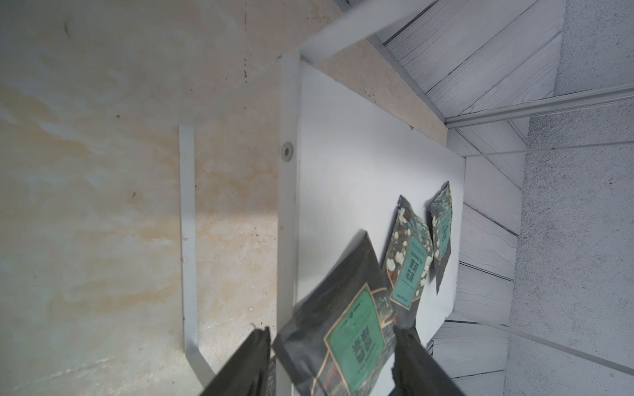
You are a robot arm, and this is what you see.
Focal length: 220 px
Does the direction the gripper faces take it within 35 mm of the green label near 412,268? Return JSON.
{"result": false}

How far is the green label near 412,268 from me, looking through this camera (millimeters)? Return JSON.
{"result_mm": 171}

